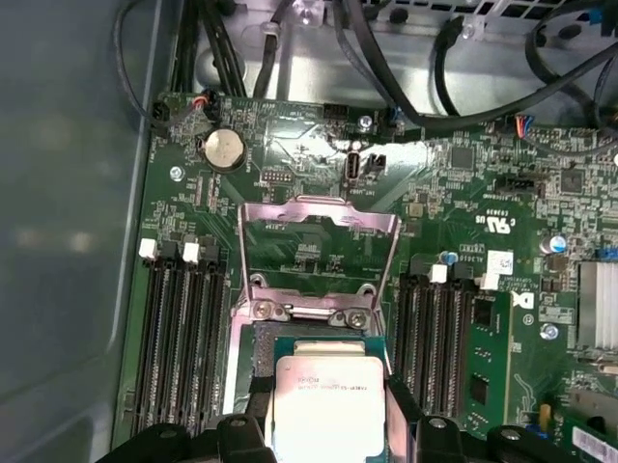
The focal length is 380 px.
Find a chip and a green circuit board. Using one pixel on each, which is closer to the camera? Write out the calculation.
Chip: at (479, 386), depth ~ 17.1 cm
Green circuit board: at (479, 198), depth ~ 19.7 cm
Depths: 17.1 < 19.7
Closer to the camera: chip
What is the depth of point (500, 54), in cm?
21.9
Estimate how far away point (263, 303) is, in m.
0.186
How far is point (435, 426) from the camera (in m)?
0.105
